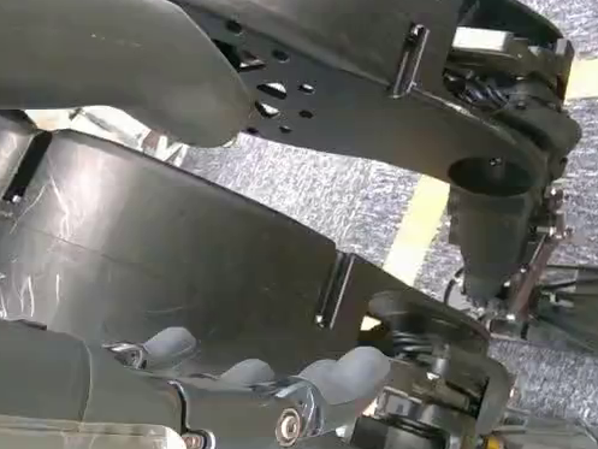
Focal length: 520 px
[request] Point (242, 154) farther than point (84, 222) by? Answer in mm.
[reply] Behind point (84, 222), at a greater camera distance, sits point (242, 154), by 864 millimeters.
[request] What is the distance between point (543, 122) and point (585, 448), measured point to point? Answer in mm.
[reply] The distance of point (543, 122) from point (585, 448) is about 387 millimeters.
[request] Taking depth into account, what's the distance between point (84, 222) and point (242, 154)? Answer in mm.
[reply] The vector from point (84, 222) to point (242, 154) has a length of 876 millimeters.
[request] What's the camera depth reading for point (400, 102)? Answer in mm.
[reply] In this image, the depth of point (400, 102) is roughly 264 millimeters.
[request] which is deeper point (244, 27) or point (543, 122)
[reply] Out of point (244, 27) and point (543, 122), the one further from the camera is point (543, 122).
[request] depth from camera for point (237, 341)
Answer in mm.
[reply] The camera's distance to point (237, 341) comes out to 215 millimeters.
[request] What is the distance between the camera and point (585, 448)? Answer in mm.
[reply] The distance between the lens and point (585, 448) is 519 millimeters.
